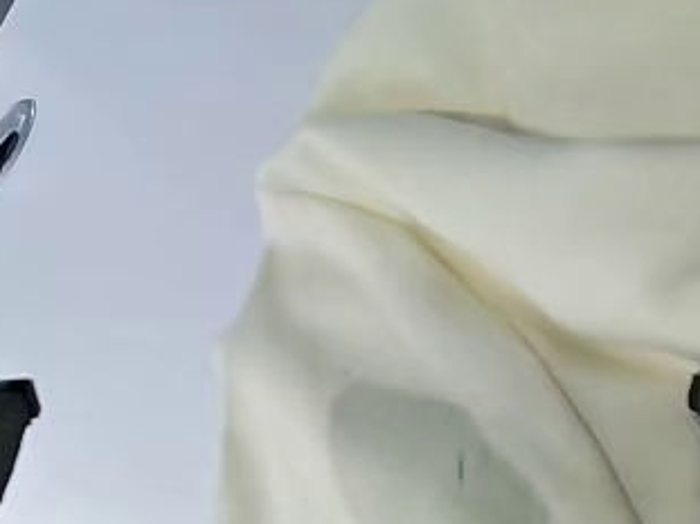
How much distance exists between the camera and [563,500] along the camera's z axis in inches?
3.62

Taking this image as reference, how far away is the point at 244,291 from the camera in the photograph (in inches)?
6.88

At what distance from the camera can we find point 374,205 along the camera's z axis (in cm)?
15.2

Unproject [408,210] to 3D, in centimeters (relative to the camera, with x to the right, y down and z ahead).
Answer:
(1.2, -1.0, 14.1)

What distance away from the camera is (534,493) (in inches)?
3.76

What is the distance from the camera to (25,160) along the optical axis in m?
0.353

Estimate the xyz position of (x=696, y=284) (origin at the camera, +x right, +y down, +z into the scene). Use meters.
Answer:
(0.047, 0.003, 0.089)

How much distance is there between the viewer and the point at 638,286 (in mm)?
96

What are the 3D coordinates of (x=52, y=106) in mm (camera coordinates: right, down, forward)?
(-142, -72, 362)

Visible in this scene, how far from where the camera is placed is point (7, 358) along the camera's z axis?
0.264m

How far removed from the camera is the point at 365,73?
0.586 feet

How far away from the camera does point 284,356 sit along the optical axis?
0.492 feet
